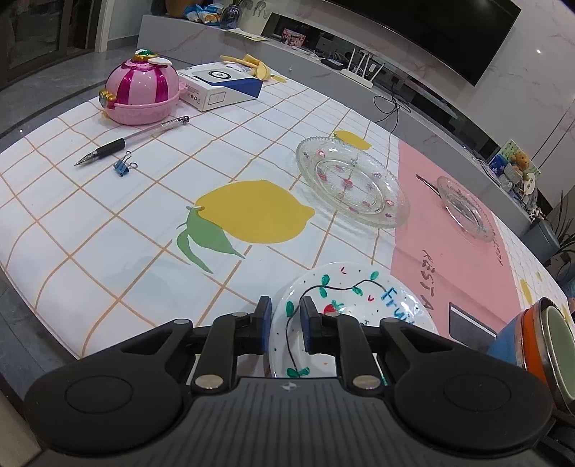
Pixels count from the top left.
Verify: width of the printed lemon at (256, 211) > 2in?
Yes.
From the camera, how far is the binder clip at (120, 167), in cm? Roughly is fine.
19
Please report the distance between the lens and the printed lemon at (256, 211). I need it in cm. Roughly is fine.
22
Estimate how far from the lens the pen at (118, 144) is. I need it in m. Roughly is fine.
0.20
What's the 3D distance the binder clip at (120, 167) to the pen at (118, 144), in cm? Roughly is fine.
3
